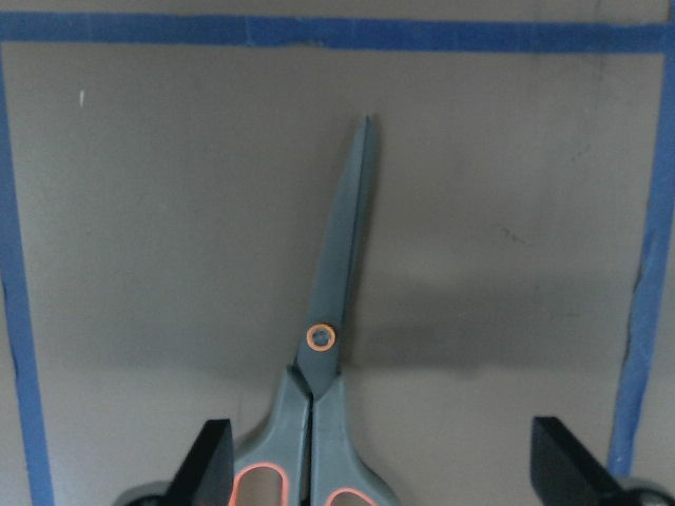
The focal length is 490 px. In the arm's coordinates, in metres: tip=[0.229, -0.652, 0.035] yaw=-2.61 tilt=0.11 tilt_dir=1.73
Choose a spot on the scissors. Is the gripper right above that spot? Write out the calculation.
Scissors: at (303, 440)
Where the gripper would land: (375, 381)
Offset right in the picture ≈ -0.027 m
Offset up in the picture ≈ -0.021 m
Picture right, in the arm's axes = (cos(yaw), sin(yaw)) = (cos(-2.61), sin(-2.61)) = (-0.862, -0.507)
Picture up, in the arm's axes = (-sin(yaw), cos(yaw)) = (0.507, -0.862)
Move = offset right * picture right + offset up * picture up = -0.027 * (-0.862, -0.507) + (-0.021) * (0.507, -0.862) = (0.013, 0.032) m
Goal = tip + move = (0.229, -0.652) + (0.013, 0.032) = (0.242, -0.620) m
Distance to move = sqrt(0.013^2 + 0.032^2) = 0.035 m
Lined up (within 0.02 m)? 0.035 >= 0.02, so no
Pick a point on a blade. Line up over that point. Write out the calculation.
Blade: at (317, 366)
Where the gripper would land: (375, 381)
Offset right in the picture ≈ -0.021 m
Offset up in the picture ≈ 0.009 m
Picture right, in the arm's axes = (cos(yaw), sin(yaw)) = (cos(-2.61), sin(-2.61)) = (-0.862, -0.507)
Picture up, in the arm's axes = (-sin(yaw), cos(yaw)) = (0.507, -0.862)
Move = offset right * picture right + offset up * picture up = -0.021 * (-0.862, -0.507) + 0.009 * (0.507, -0.862) = (0.023, 0.003) m
Goal = tip + move = (0.229, -0.652) + (0.023, 0.003) = (0.252, -0.649) m
Distance to move = sqrt(0.023^2 + 0.003^2) = 0.023 m
Lined up already (within 0.02 m)? 0.023 >= 0.02, so no
